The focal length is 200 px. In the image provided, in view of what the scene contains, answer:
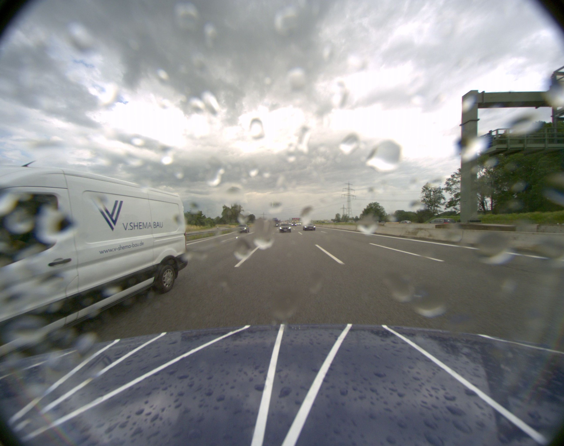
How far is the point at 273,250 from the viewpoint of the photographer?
12.0 m

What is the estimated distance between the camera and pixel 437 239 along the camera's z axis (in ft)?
44.1

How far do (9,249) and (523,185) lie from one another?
108 m

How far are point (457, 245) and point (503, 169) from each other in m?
86.3

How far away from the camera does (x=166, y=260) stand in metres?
4.56

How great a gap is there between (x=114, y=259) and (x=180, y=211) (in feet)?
7.67

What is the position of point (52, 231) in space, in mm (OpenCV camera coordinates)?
(-2963, 84, 2541)

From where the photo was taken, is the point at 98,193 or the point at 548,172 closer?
the point at 98,193

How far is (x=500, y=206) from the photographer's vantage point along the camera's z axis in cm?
6427

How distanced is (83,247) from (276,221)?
235 ft

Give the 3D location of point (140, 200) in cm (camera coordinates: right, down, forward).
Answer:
(-282, -49, 391)

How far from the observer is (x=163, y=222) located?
4546mm

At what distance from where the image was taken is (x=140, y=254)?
3735 millimetres

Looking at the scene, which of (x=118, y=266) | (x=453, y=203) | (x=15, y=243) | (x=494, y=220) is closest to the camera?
(x=15, y=243)

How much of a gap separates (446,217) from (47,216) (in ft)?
262

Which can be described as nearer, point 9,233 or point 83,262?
point 9,233

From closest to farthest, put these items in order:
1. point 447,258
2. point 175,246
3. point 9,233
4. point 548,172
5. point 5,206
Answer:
point 5,206 → point 9,233 → point 175,246 → point 447,258 → point 548,172

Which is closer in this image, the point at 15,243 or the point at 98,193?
the point at 15,243

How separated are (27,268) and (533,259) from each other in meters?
13.4

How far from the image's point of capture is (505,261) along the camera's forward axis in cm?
734

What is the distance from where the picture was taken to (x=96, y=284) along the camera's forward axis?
9.35 ft

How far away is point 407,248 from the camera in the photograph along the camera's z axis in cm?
1080

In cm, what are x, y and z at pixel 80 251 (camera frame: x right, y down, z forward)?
(-275, 36, 269)
